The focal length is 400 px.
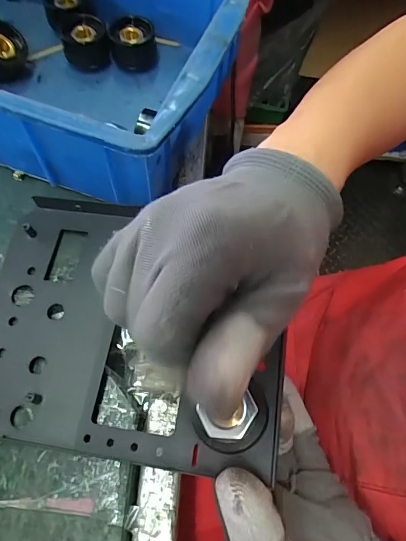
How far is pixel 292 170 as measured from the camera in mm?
179

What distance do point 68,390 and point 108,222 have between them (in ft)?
0.374

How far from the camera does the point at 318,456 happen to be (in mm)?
239

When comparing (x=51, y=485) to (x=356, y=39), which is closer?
(x=51, y=485)

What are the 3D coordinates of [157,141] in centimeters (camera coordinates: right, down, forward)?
(-2.5, -7.0, 21.8)

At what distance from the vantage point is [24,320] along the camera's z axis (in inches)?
9.90

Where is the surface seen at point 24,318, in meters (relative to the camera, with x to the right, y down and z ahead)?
(-0.112, 0.030, 0.252)

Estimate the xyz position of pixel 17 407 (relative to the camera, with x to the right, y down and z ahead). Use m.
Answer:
(-0.106, 0.079, 0.229)

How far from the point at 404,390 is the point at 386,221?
1038 mm

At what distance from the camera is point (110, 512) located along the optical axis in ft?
0.695

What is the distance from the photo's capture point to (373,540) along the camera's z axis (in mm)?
201

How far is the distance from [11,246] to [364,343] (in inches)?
11.33

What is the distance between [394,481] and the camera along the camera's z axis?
0.281m

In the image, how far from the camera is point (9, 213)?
11.44 inches

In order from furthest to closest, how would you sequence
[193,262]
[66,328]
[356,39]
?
[356,39], [66,328], [193,262]

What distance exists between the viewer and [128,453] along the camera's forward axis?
20.9 cm

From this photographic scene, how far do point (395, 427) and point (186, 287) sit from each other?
0.241m

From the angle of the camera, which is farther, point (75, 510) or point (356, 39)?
point (356, 39)

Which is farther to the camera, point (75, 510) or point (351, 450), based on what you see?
point (351, 450)

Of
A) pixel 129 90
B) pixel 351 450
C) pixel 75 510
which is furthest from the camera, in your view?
pixel 129 90

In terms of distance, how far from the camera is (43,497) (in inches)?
8.40

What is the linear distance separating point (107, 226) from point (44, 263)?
0.049m

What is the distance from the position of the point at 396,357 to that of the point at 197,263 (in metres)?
0.248
